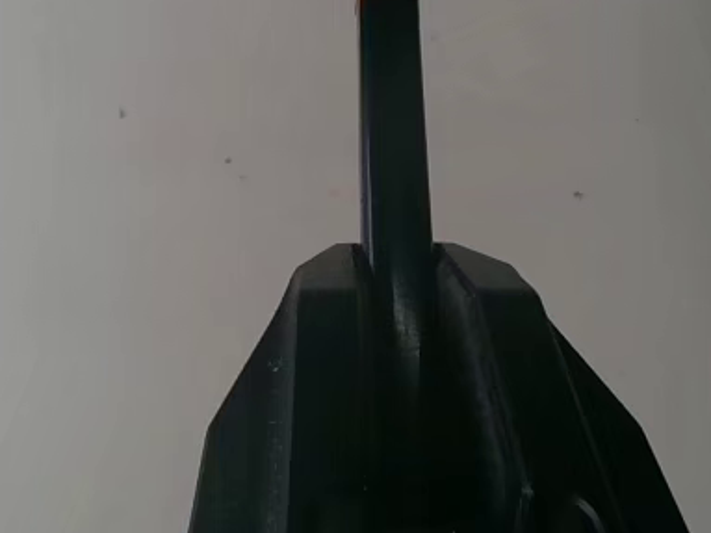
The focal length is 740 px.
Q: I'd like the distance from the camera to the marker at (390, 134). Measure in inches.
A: 3.8 in
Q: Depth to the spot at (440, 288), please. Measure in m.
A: 0.086 m
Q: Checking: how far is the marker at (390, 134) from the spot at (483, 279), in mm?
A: 26 mm
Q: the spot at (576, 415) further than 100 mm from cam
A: No
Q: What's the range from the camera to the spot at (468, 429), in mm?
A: 72 mm
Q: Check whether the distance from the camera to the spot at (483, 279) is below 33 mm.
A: No
